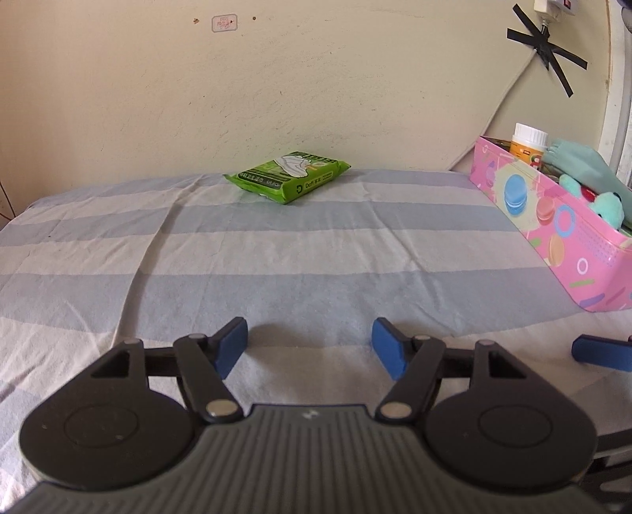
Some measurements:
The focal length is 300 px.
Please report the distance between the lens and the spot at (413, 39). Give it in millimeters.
308
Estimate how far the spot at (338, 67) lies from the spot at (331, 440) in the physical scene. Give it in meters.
0.40
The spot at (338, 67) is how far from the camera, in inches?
13
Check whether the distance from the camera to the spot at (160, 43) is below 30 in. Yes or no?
yes
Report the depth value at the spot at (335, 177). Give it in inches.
15
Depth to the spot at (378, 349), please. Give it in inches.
5
